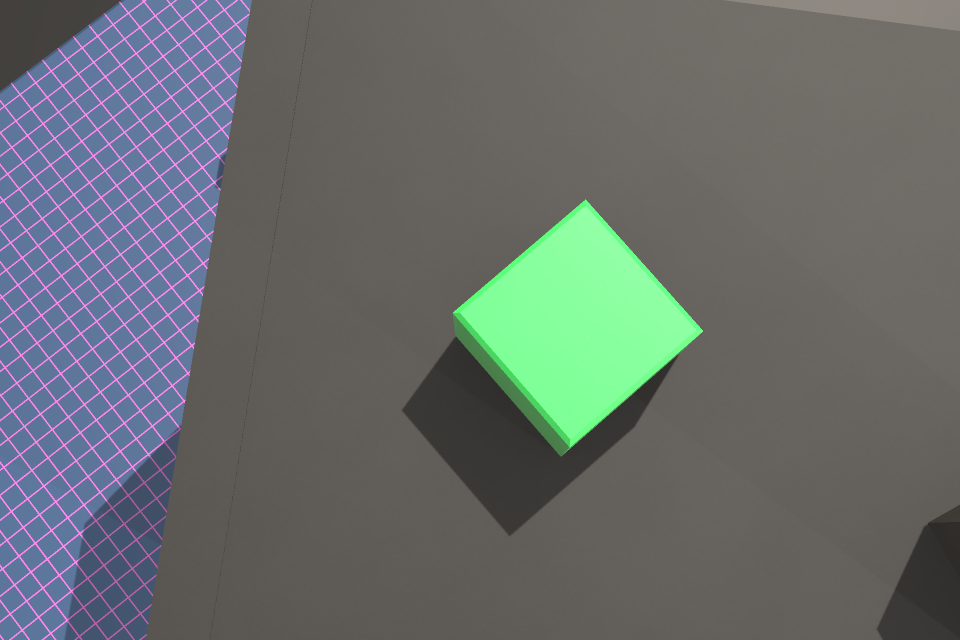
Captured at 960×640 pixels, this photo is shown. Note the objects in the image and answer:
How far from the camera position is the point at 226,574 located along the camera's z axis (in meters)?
0.34

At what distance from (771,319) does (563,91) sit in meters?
0.07

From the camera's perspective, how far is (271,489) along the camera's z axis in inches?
13.59

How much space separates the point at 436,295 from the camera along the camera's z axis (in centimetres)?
35.2

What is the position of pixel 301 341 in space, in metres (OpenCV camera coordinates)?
(-0.042, 0.005, 0.350)

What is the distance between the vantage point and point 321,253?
0.35m

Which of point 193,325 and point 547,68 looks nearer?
point 547,68

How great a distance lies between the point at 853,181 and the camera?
0.36m

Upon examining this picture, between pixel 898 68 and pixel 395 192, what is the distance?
12.5cm

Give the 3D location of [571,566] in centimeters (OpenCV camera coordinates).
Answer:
(2.1, 5.7, 34.2)

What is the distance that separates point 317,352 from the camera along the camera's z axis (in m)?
0.35

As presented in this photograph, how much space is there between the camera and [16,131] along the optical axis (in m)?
0.72

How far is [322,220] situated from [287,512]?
0.227 ft

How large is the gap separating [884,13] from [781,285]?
131mm

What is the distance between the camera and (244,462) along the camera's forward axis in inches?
13.62

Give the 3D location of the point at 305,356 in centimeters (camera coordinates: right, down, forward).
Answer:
(-4.1, 0.9, 35.0)

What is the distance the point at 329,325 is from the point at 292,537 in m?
0.05

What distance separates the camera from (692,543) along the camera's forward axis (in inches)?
13.51

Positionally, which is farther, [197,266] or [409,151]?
[197,266]

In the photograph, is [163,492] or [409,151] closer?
[409,151]

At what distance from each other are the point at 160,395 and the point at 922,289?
43.3cm
